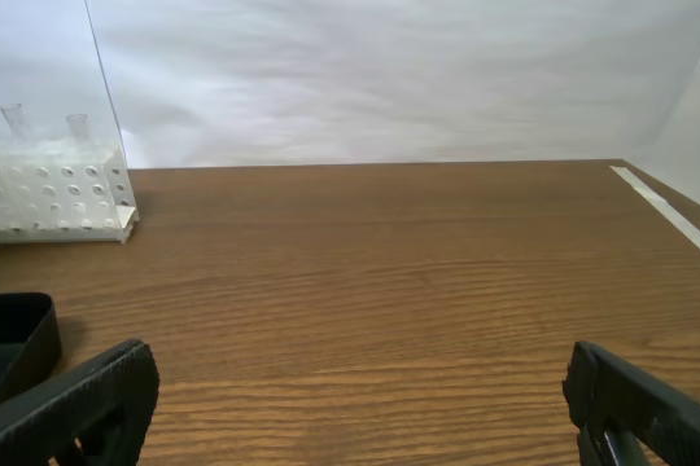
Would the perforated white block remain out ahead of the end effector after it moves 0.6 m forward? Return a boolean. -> False
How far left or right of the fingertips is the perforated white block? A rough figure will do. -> Left by 0.32 m
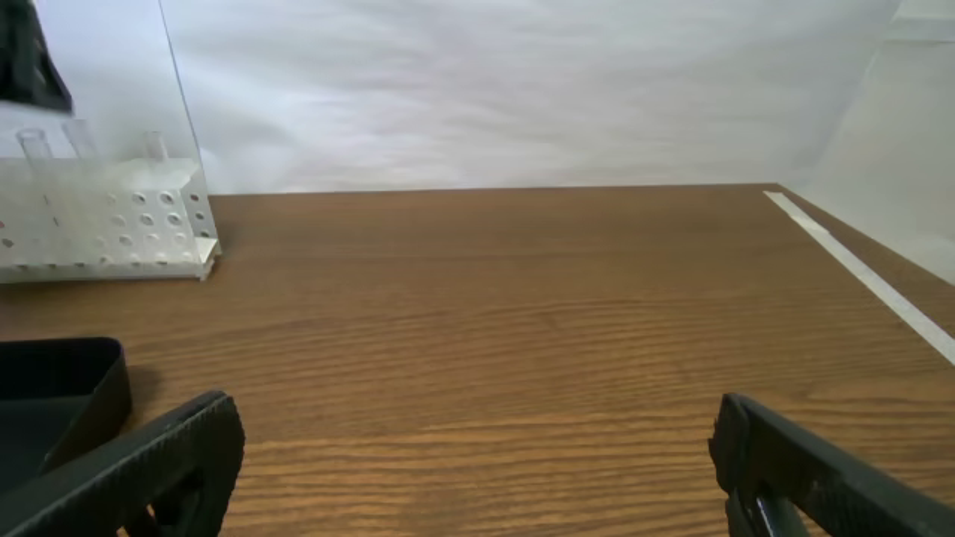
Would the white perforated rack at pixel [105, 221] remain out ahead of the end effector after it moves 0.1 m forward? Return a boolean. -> True
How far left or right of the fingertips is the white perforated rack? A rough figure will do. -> Left by 0.33 m
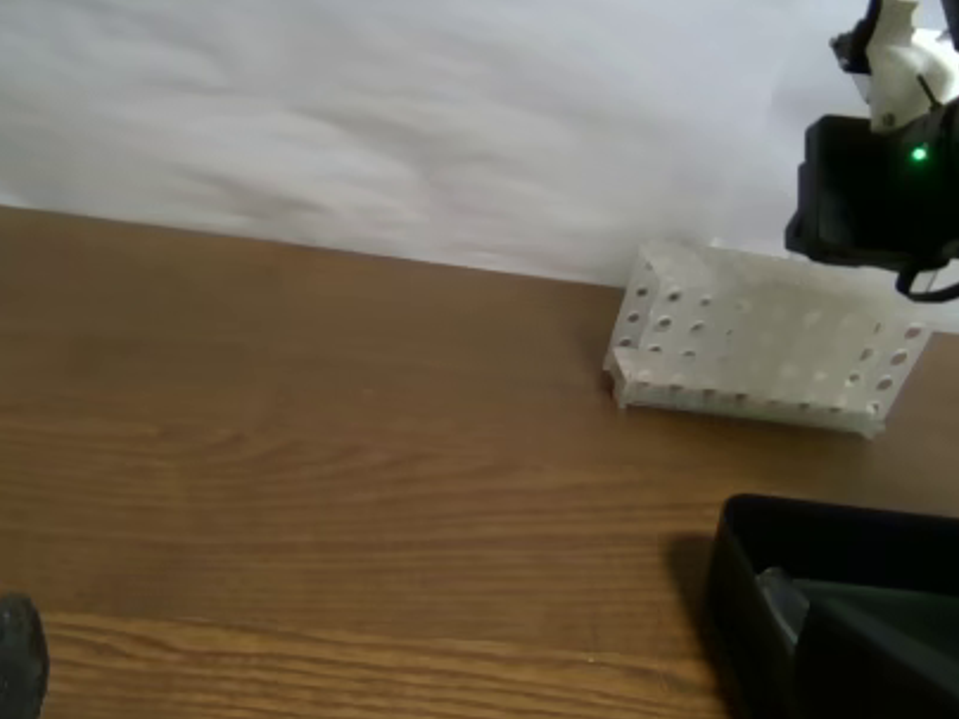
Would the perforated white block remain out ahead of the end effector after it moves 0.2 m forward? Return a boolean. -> True
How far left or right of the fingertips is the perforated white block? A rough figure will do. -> Right by 0.20 m
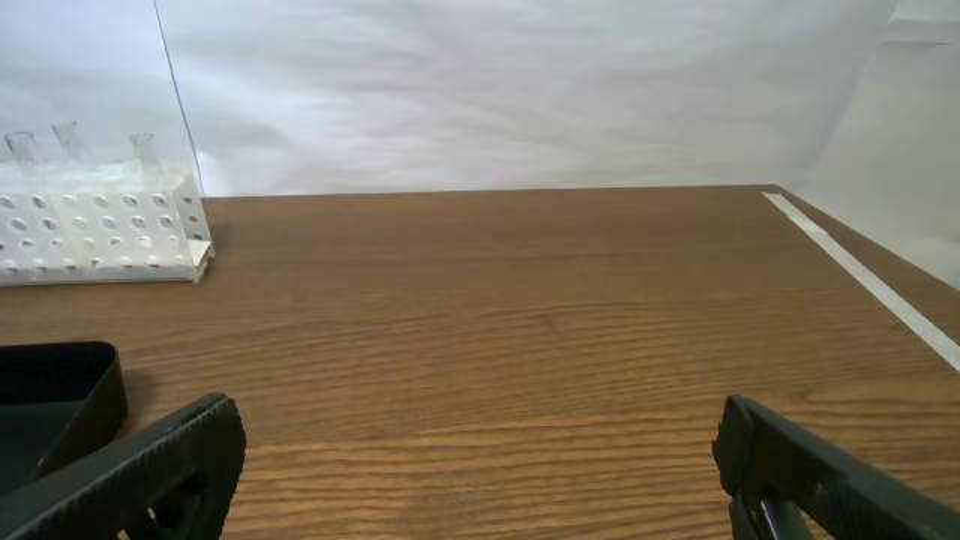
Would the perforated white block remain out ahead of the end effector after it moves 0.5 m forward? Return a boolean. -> False
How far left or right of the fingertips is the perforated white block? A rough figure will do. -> Left by 0.34 m
